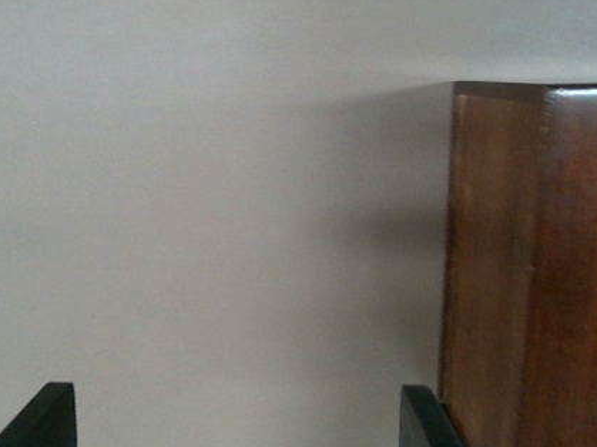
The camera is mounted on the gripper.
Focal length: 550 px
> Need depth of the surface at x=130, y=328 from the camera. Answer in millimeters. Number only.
604
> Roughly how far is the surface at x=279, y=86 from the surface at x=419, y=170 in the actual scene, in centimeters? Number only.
16.2
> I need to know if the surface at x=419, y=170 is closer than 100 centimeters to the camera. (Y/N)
Y
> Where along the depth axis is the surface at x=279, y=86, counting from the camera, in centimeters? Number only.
53.7
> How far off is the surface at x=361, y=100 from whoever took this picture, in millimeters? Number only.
540
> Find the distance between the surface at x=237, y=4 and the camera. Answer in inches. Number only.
20.4
